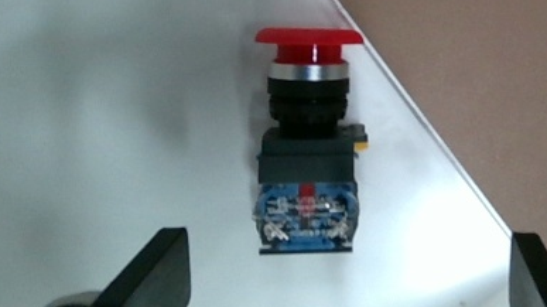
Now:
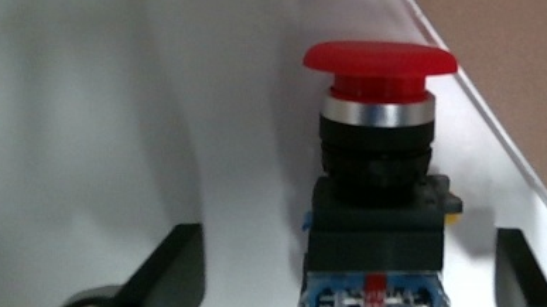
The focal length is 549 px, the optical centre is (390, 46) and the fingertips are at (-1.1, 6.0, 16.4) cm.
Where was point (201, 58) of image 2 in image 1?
[181, 42]
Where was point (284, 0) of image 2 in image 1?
out of view
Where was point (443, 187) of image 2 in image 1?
[359, 128]
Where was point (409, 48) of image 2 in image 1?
[330, 29]
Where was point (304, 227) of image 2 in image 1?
[256, 156]
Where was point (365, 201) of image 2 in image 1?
[300, 135]
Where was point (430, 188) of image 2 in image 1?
[349, 128]
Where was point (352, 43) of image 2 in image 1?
[290, 27]
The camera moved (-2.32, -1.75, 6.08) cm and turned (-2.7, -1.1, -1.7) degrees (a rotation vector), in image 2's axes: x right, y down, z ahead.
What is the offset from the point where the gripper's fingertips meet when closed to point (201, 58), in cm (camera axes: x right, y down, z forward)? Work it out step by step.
In image 1: (181, 42)
Lens distortion: small
Without the rotation = (181, 42) rotated by (2.7, 1.1, 1.7) degrees = (193, 10)
Shift in y = 10 - 58 = -48 px
Pixels from centre = 10 - 46 = -36 px
Depth = (focal length · move down - pixels from centre · move ahead) / shift = (549 · (-1.75) - (-36) · 6.08) / (-48) = (-960.75 - (-218.88)) / (-48) = -741.87 / (-48) = 15.5 cm
Right of the camera = (x - centre x) · depth / focal length = (201 - 390) · 15.5 / 549 = -5.3 cm
Down from the camera = (y - centre y) · depth / focal length = (58 - 46) · 15.5 / 549 = 0.3 cm
From the fingertips = (right, down, depth) - fingertips = (-5.3, 0.3, 15.5) - (-1.1, 6.0, 16.4) = (-4.2, -5.7, -0.9) cm
Between the fingers? no
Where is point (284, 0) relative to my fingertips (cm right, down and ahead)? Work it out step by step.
In image 1: out of view, so can't triangulate
Depth by eye ≈ 16.6 cm
Right of the camera = (x - centre x) · depth / focal length = (284 - 390) · 16.6 / 549 = -3.2 cm
Down from the camera = (y - centre y) · depth / focal length = (0 - 46) · 16.6 / 549 = -1.4 cm
From the fingertips = (right, down, depth) - fingertips = (-3.2, -1.4, 16.6) - (-1.1, 6.0, 16.4) = (-2.1, -7.4, 0.2) cm
Between the fingers? no
